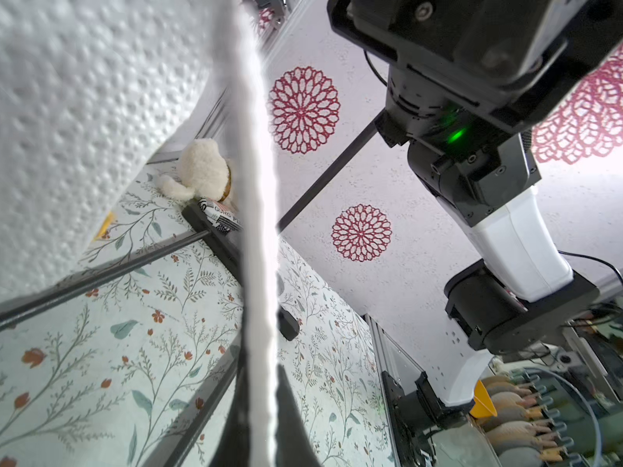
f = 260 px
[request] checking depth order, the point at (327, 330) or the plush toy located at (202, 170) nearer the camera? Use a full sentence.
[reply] Of the two, the point at (327, 330) and the plush toy located at (202, 170), the one nearest the camera is the plush toy located at (202, 170).
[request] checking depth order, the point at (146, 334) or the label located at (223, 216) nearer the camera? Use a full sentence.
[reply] Of the two, the point at (146, 334) and the label located at (223, 216), the one nearest the camera is the point at (146, 334).
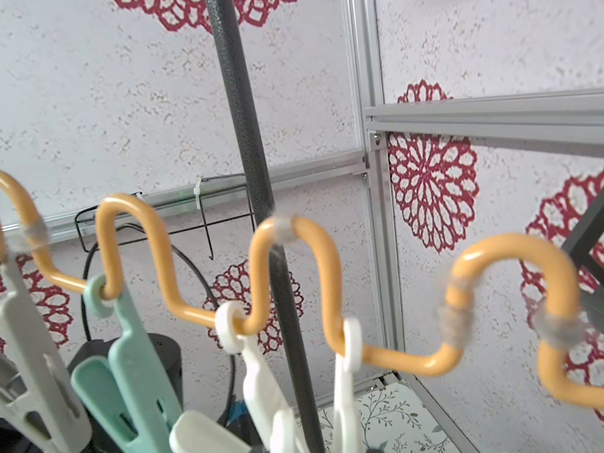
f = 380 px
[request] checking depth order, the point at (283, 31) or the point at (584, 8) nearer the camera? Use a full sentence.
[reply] Of the two, the point at (283, 31) and the point at (584, 8), the one nearest the camera is the point at (584, 8).
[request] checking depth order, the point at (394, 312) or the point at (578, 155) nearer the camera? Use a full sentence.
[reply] Of the two, the point at (394, 312) and the point at (578, 155), the one nearest the camera is the point at (578, 155).
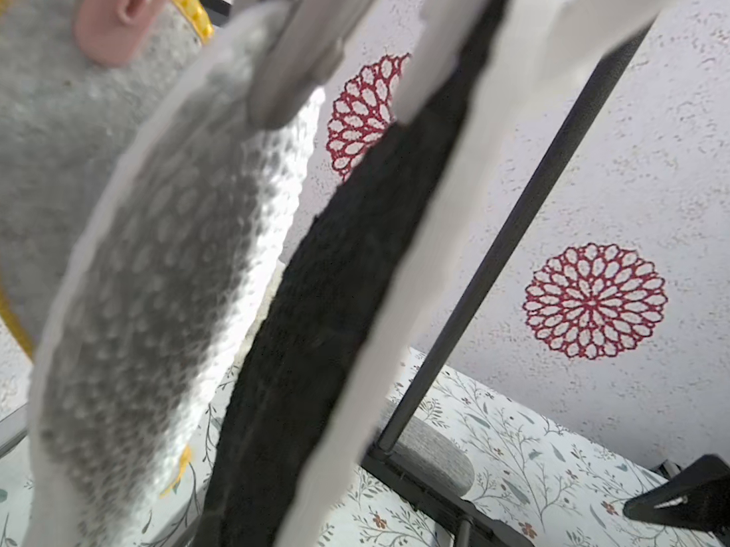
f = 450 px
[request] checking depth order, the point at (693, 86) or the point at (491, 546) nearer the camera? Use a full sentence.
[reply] Of the two, the point at (693, 86) and the point at (491, 546), the one nearest the camera is the point at (491, 546).
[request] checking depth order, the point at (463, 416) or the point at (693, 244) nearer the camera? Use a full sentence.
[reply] Of the two, the point at (463, 416) and the point at (693, 244), the one nearest the camera is the point at (463, 416).
